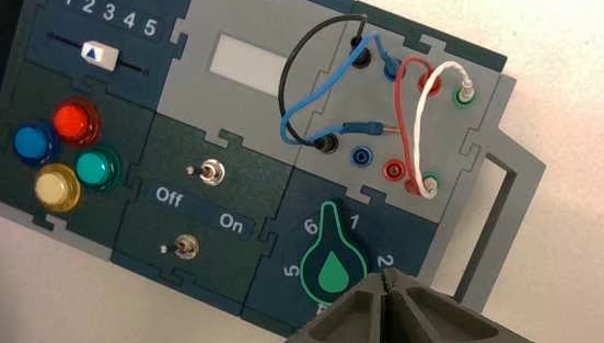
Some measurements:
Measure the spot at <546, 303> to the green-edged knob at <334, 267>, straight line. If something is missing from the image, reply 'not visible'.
20.2 cm
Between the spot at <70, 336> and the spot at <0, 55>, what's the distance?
25.6 cm
